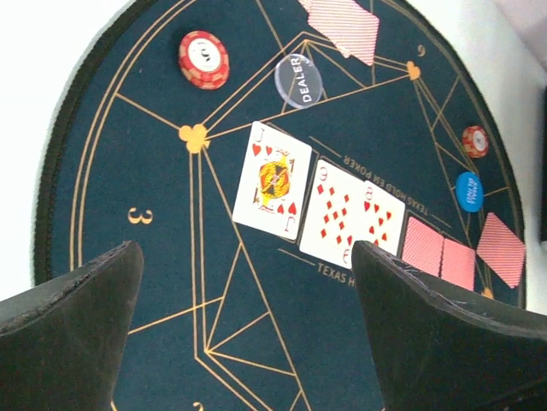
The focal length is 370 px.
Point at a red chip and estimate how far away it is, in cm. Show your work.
Pixel: (202, 50)
Opposite edges: (204, 31), (204, 88)
Apparent span = 88 − 31 = 57 px
Physical span ≈ 4.5 cm
Depth = focal length × physical span / apparent span = 370 × 4.5 / 57 = 29.2 cm
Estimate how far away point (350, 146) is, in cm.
36.4
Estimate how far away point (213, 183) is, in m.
0.284
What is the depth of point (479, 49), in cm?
52.2
